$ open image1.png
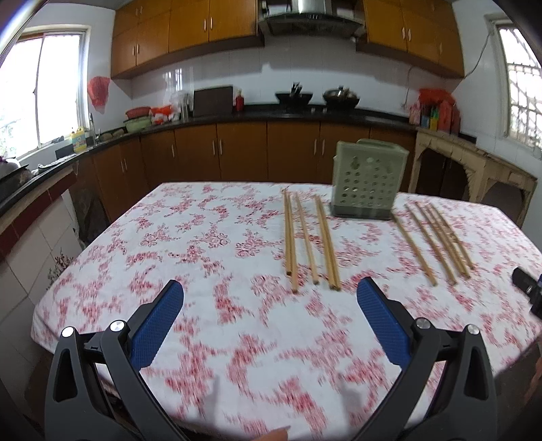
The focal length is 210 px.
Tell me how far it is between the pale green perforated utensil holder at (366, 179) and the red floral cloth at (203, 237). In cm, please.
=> Estimated: 30.6 centimetres.
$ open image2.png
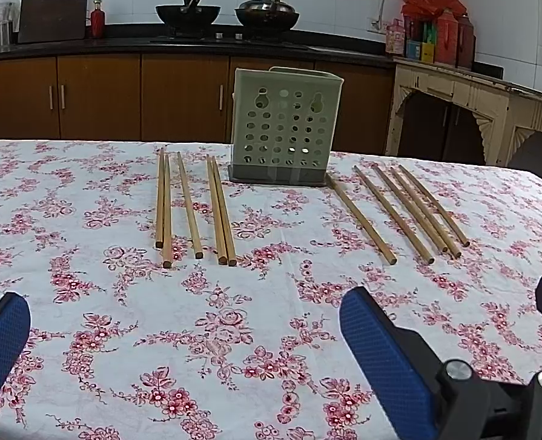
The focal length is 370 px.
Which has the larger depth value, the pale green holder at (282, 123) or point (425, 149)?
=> The more distant is point (425, 149).
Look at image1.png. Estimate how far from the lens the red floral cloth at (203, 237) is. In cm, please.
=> About 34.1 centimetres from the camera.
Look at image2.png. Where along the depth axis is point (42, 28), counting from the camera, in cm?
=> The depth is 161.9 centimetres.
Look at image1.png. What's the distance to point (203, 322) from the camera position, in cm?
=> Maybe 20.2 centimetres.
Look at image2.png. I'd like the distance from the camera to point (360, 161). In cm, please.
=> 63.0 centimetres.
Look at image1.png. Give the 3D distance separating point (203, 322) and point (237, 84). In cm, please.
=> Around 212.7 centimetres.
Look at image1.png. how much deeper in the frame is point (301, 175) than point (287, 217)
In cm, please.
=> 118.9 centimetres.
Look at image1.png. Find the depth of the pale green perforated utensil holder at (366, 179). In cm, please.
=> Roughly 34.7 centimetres from the viewpoint.
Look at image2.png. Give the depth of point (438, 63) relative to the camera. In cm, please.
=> It's about 193.2 centimetres away.
